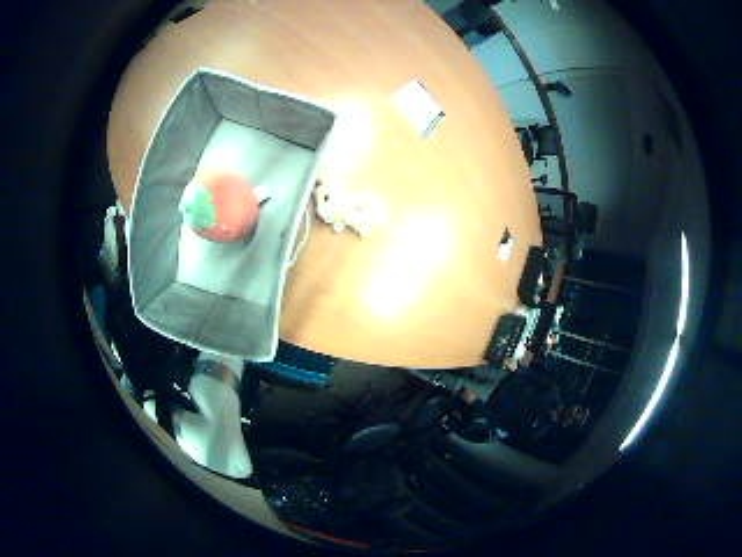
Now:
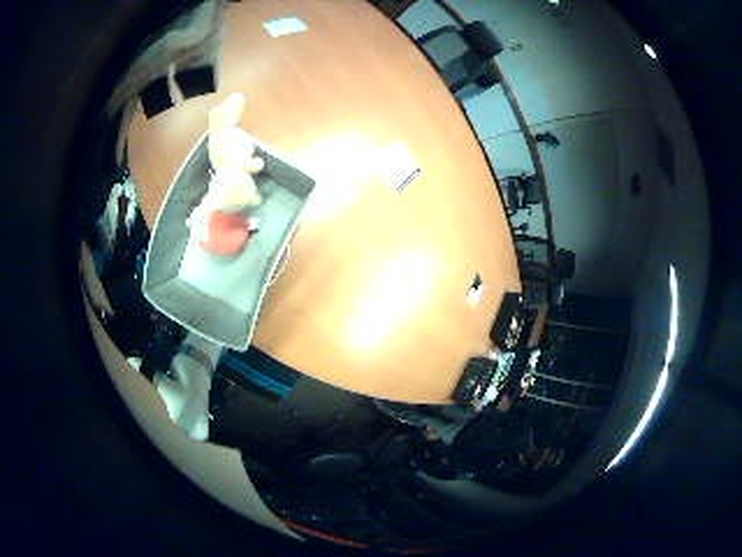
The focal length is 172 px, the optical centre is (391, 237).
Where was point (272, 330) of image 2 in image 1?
[298, 316]
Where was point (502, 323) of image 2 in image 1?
[528, 279]
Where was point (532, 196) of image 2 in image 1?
[546, 147]
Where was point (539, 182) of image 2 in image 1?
[553, 132]
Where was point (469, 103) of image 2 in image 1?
[474, 50]
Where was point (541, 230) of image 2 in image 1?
[558, 183]
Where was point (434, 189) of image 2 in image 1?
[459, 134]
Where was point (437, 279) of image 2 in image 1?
[469, 235]
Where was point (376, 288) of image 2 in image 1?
[411, 251]
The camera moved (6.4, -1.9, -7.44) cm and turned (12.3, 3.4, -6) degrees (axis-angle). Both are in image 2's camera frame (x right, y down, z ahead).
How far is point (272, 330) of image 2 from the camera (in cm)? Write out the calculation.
In image 1: (298, 316)
Lens distortion: too large to triangulate
Estimated depth ≈ 35.5 cm
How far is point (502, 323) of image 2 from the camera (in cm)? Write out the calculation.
In image 1: (528, 279)
Lens distortion: too large to triangulate
Estimated depth ≈ 106.0 cm
